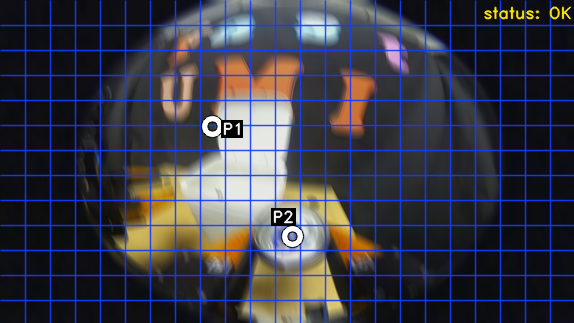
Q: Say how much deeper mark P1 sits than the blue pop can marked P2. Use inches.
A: About 18.1 in
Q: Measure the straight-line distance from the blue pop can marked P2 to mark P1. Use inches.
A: About 25.0 in
